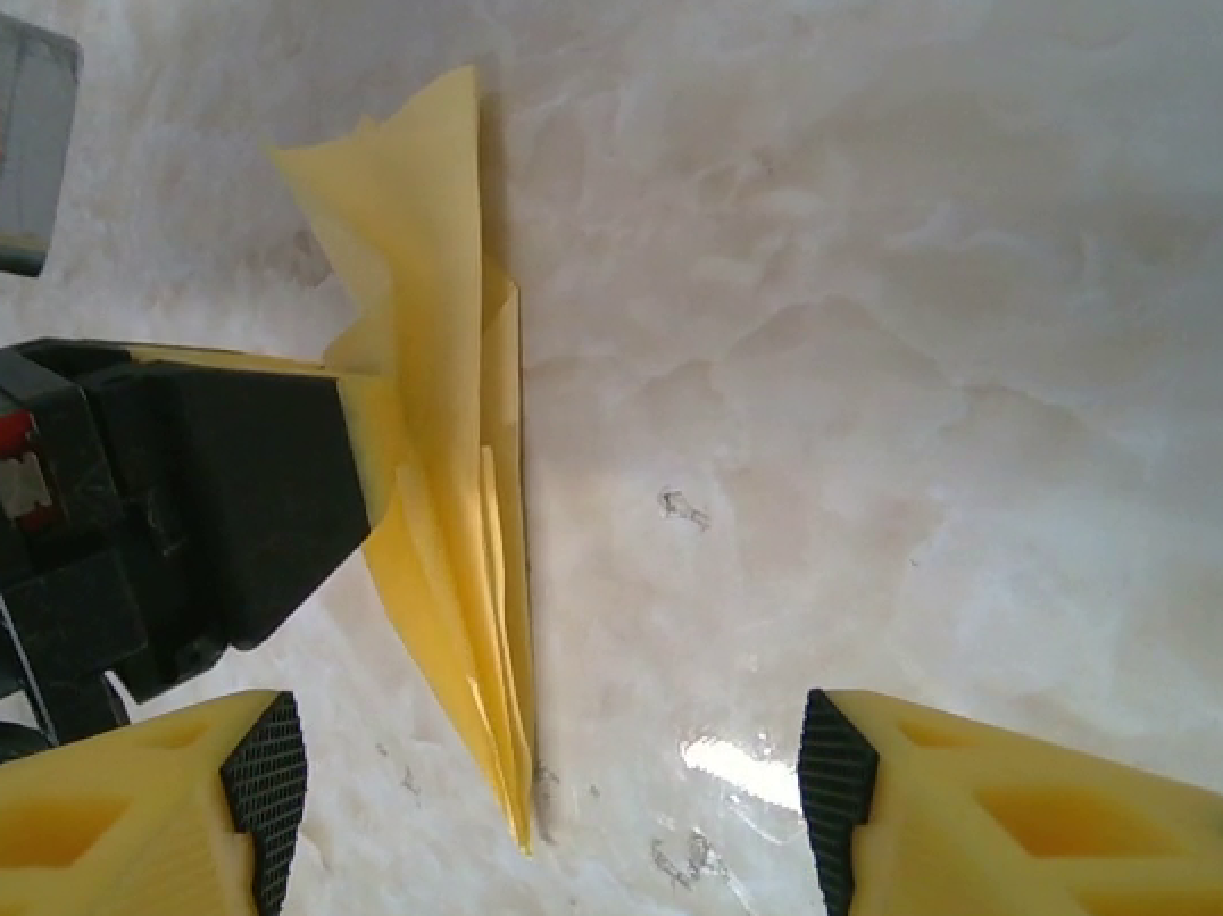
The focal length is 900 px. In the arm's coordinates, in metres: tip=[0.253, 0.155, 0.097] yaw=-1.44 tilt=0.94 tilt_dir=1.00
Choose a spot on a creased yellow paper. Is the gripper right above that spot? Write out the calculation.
Creased yellow paper: at (389, 198)
Going straight down, the gripper lands at: (917, 631)
Error right in the picture ≈ -0.145 m
Error up in the picture ≈ 0.109 m
Picture right, in the arm's axes = (cos(yaw), sin(yaw)) = (cos(-1.44), sin(-1.44)) = (0.130, -0.991)
Picture up, in the arm's axes = (-sin(yaw), cos(yaw)) = (0.991, 0.130)
Move = error right × picture right + error up × picture up = -0.145 × (0.130, -0.991) + 0.109 × (0.991, 0.130) = (0.089, 0.158) m
Target = tip + move = (0.253, 0.155) + (0.089, 0.158) = (0.342, 0.313) m
Distance to move = √(0.089² + 0.158²) = 0.181 m
Lined up (within 0.02 m)? 0.181 ≥ 0.02, so no
